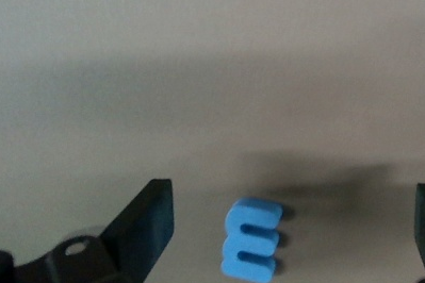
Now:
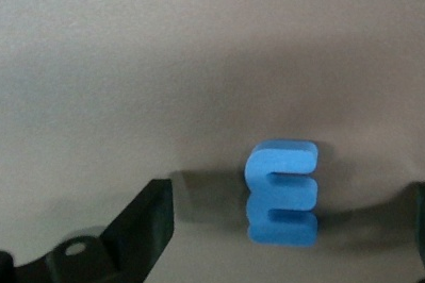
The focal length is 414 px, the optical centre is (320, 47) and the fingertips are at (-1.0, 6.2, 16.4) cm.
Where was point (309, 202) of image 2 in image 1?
[270, 250]
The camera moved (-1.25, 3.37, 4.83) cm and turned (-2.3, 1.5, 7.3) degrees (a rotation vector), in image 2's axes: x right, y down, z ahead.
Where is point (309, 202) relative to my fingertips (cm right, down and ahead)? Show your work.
In image 1: (270, 250)
Lens distortion: small
Without the rotation = (270, 250) rotated by (2.3, -1.5, -7.3) degrees = (285, 236)
Disparity in y = 236 - 202 = 34 px
Pixels from centre = 236 - 47 = 189 px
Depth = (focal length * move down - pixels from centre * move ahead) / disparity = (414 * 3.37 - 189 * 4.83) / 34 = (1395.18 - 912.87) / 34 = 482.31 / 34 = 14.2 cm
Right of the camera = (x - centre x) * depth / focal length = (309 - 320) * 14.2 / 414 = -0.4 cm
Down from the camera = (y - centre y) * depth / focal length = (202 - 47) * 14.2 / 414 = 5.3 cm
Offset = (right, down, depth) - fingertips = (-0.4, 5.3, 14.2) - (-1.0, 6.2, 16.4) = (0.6, -0.9, -2.2) cm
Would closing now pinch that exact spot? yes
